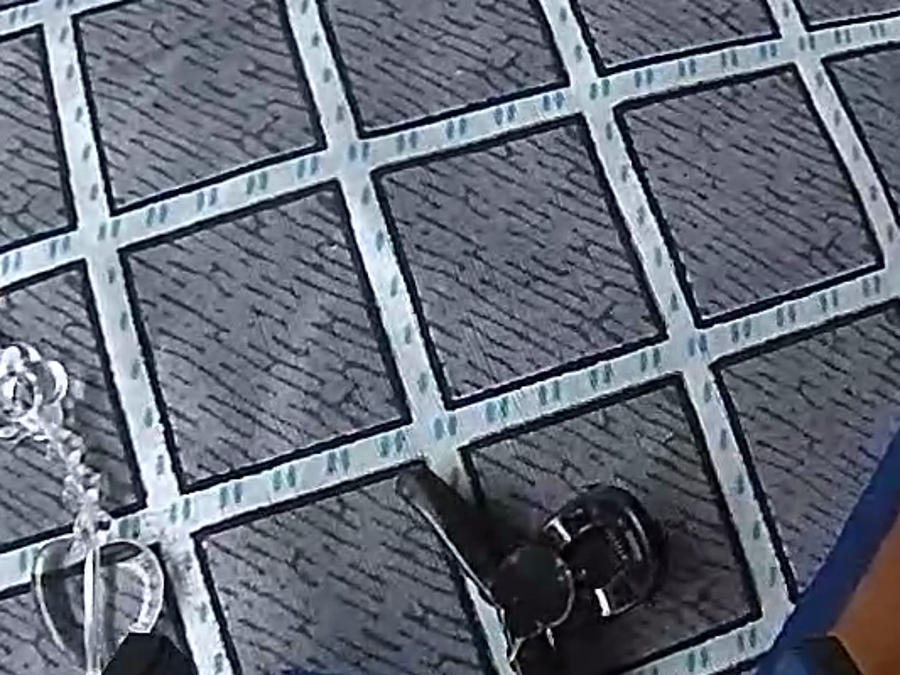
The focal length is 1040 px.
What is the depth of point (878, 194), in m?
0.161
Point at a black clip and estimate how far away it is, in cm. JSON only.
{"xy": [593, 564], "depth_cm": 14.5}
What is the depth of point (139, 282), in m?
0.148
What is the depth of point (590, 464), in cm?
14.8
